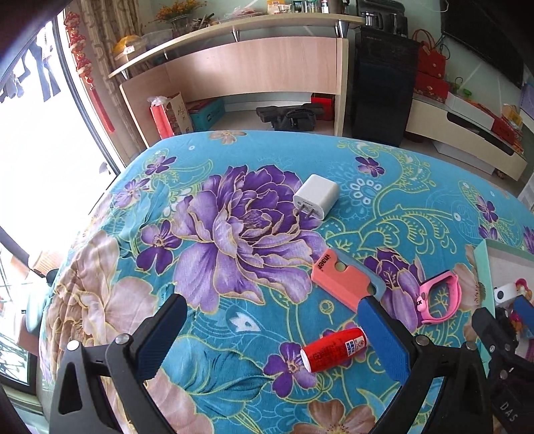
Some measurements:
Query: Subtracting the camera distance of the red glue bottle at (334,348) from that of the white charger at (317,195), is the result negative or positive? Return JSON.
Result: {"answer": "positive"}
Query: If y increases upward from the bottom of the image, is the y of the red glue bottle at (334,348) minus the y of the white charger negative or positive? Return JSON.
Result: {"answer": "negative"}
Query: Picture a shutter sliding down over the image from the top. Which gets covered first: the red glue bottle at (334,348) or the white charger? Return JSON.
Result: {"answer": "the white charger"}
